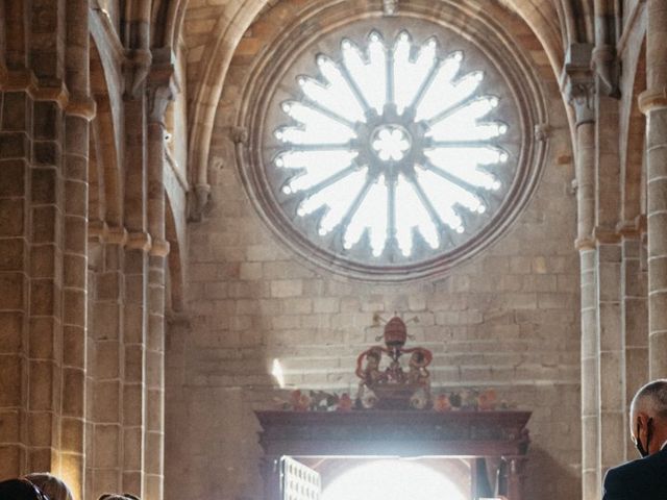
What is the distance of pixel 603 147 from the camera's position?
22.3 meters

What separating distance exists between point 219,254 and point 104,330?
5.41 m

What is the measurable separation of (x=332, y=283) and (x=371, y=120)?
116 inches

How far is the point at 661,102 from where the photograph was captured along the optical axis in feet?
56.7

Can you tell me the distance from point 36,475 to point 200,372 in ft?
67.2

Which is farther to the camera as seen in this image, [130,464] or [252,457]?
[252,457]

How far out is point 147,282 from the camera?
21.9 meters

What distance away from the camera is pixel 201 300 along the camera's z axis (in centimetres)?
2597

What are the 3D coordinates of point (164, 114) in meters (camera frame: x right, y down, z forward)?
(-2.27, -1.82, 22.56)

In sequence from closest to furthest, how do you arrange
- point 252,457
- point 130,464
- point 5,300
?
1. point 5,300
2. point 130,464
3. point 252,457

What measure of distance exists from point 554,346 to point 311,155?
516 cm

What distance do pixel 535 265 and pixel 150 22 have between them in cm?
721

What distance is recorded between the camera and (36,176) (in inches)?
645

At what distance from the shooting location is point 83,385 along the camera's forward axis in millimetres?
16547

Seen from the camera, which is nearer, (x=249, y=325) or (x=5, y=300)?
(x=5, y=300)

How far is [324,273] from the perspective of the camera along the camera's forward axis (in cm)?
2612

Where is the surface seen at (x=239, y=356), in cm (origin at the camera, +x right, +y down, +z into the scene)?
(-144, 163, 2572)

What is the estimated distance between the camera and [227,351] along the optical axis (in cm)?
2577

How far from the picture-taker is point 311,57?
89.7ft

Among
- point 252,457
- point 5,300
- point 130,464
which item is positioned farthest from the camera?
point 252,457

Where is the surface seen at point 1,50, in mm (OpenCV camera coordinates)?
(-3207, -1928, 16266)

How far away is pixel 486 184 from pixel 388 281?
7.76 feet

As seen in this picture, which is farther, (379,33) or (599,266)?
(379,33)
